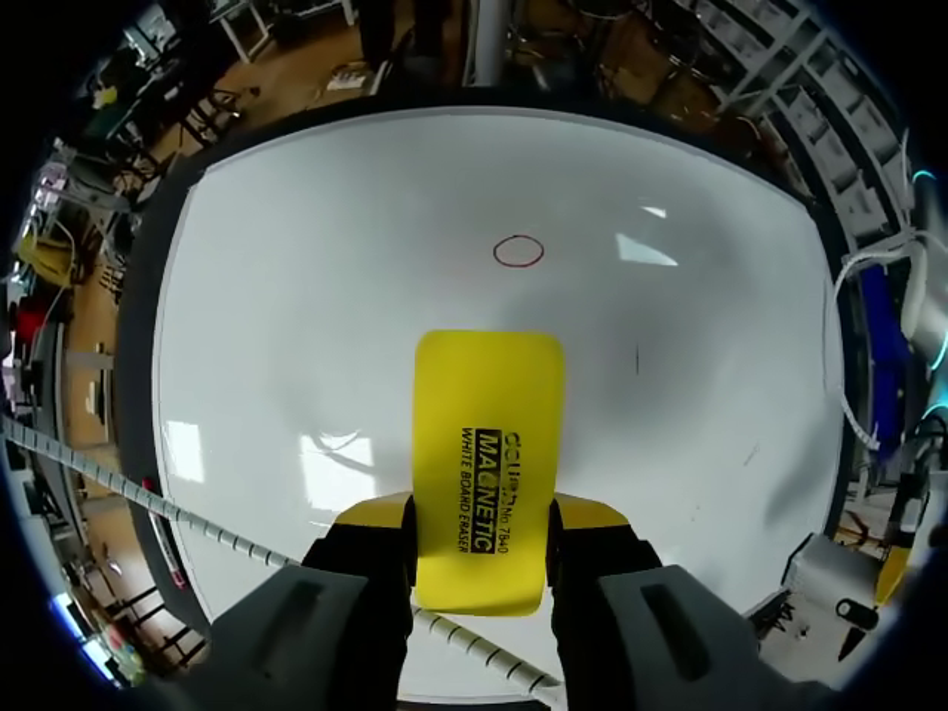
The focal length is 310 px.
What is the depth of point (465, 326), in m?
0.202
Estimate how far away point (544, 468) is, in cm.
9.0
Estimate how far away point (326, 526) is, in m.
0.187
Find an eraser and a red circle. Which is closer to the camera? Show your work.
Eraser: at (488, 446), depth ≈ 9.0 cm
Red circle: at (519, 252), depth ≈ 20.8 cm
Comparison: 9.0 < 20.8
Closer: eraser
